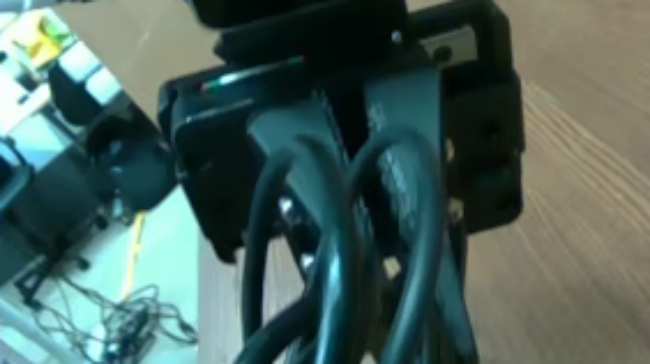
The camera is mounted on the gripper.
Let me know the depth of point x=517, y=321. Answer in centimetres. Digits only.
51.5
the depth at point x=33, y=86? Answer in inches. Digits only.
151.1
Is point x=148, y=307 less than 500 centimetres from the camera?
Yep
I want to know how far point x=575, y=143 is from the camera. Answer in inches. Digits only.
24.4
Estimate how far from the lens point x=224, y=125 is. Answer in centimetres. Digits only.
19.5
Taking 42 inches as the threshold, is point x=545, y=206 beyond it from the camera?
Nope
